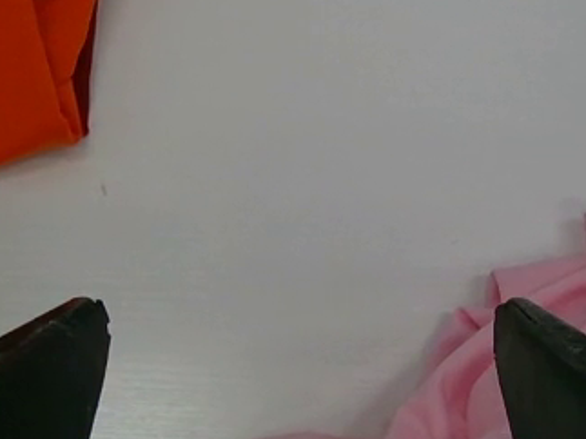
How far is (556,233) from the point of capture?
1.445ft

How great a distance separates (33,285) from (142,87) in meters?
0.136

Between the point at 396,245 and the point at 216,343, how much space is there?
0.121 metres

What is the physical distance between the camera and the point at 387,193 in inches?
17.20

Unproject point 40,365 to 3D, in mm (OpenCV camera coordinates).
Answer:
(-41, 24, 117)

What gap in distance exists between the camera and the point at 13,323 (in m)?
0.386

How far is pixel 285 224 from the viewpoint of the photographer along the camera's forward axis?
16.64 inches

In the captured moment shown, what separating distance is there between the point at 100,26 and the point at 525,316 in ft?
1.281

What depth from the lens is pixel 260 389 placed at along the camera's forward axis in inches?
15.27

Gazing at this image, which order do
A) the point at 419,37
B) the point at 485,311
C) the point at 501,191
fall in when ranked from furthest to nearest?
the point at 419,37, the point at 501,191, the point at 485,311

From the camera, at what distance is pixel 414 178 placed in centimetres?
44.2

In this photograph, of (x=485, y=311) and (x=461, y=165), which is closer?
(x=485, y=311)

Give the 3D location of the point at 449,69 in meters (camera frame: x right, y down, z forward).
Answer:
(0.105, -0.100, 0.473)

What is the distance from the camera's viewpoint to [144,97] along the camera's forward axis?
441 mm

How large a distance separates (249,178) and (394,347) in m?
0.132

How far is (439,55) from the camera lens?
476 millimetres

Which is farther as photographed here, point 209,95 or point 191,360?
point 209,95

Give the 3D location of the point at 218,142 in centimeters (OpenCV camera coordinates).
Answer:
(-4.5, -4.7, 43.6)

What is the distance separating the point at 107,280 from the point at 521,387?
0.307 meters

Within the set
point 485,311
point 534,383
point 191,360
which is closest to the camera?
point 534,383

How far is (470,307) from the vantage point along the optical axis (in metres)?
0.417

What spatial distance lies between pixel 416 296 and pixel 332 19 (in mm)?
195

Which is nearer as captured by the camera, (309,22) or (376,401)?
(376,401)
